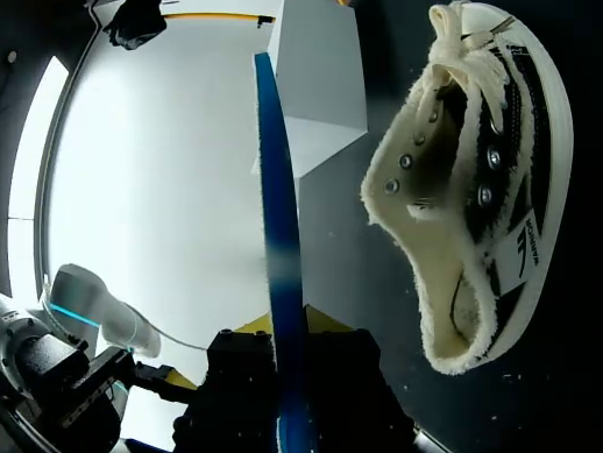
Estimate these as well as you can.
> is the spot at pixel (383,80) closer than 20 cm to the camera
No.
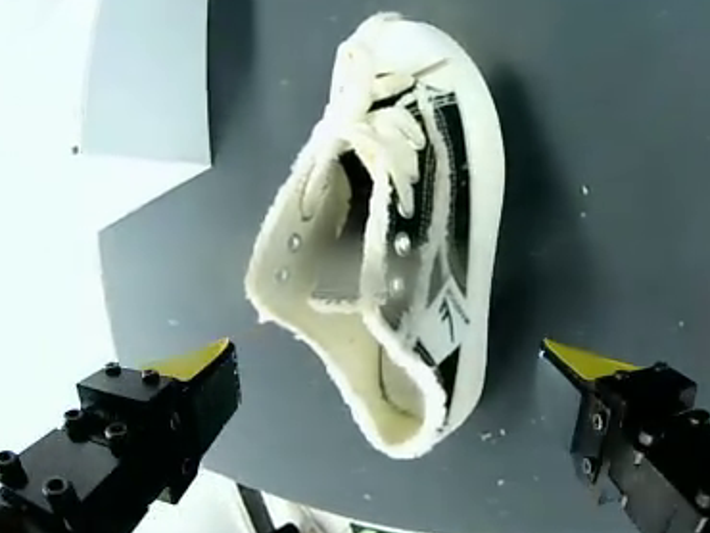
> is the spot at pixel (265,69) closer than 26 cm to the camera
No.
